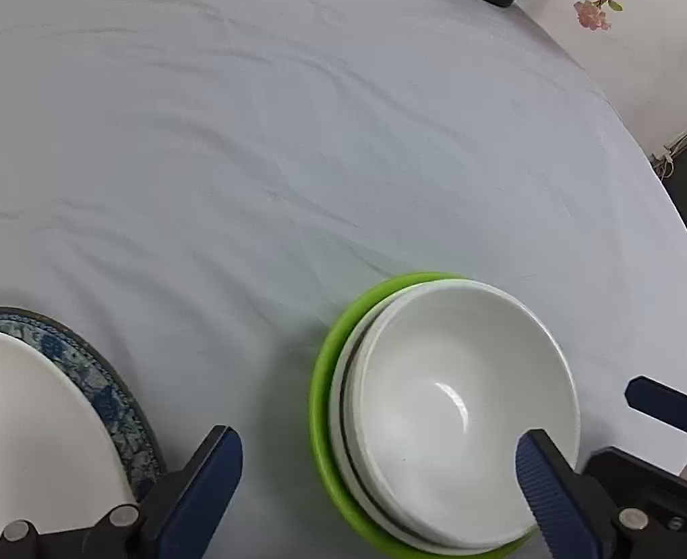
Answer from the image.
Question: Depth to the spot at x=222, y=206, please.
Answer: About 21.5 cm.

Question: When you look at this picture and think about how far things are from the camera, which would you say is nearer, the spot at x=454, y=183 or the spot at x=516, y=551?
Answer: Pretty sure it's the spot at x=516, y=551.

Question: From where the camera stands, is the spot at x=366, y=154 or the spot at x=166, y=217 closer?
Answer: Pretty sure it's the spot at x=166, y=217.

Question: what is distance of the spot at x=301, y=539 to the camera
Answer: 15.3 cm from the camera.

